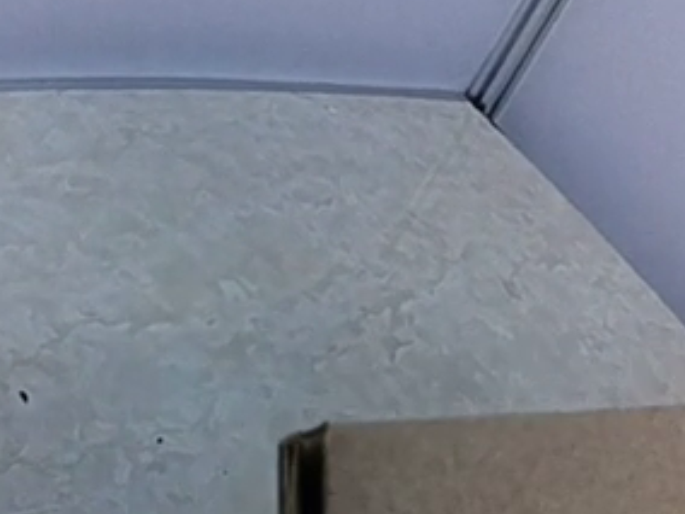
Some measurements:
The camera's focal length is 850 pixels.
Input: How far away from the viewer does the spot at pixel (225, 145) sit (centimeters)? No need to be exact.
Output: Maybe 58 cm.
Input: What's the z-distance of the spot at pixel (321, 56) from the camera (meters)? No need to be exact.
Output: 0.73 m, roughly.
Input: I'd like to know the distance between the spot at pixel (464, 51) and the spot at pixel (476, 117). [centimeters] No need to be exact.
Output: roughly 8 cm
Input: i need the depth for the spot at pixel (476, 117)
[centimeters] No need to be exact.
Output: Estimated at 81 cm.
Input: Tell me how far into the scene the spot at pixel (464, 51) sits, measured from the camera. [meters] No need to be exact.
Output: Close to 0.84 m.
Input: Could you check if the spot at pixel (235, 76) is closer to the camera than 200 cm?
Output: yes
